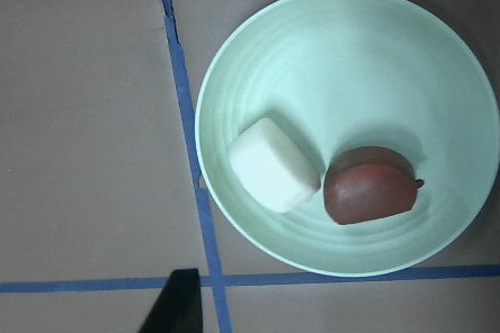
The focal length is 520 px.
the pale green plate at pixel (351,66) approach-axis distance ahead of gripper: 7.9 inches
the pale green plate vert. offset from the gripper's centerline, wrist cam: 2.1 inches up
